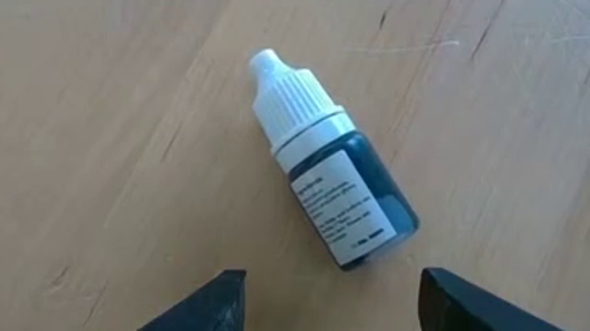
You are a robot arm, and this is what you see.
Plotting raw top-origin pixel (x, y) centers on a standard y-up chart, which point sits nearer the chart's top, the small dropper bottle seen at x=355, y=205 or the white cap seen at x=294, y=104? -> The small dropper bottle
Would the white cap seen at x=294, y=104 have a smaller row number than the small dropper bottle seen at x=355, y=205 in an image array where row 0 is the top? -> Yes
